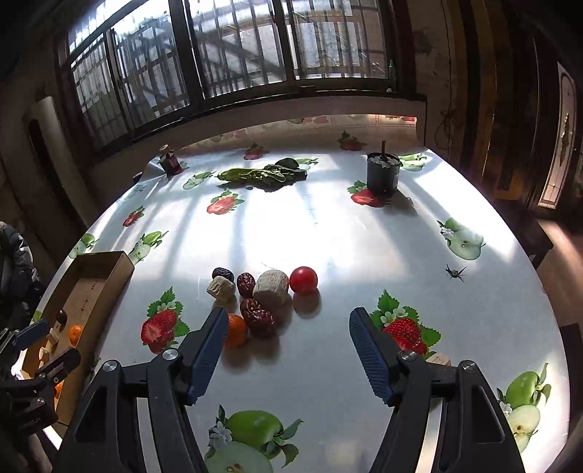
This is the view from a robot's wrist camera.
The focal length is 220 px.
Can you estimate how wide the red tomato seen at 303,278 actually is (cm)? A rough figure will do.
3

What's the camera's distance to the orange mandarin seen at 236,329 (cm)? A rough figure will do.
19

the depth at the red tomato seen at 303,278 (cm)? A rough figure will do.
22

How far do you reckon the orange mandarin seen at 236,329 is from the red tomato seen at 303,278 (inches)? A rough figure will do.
3

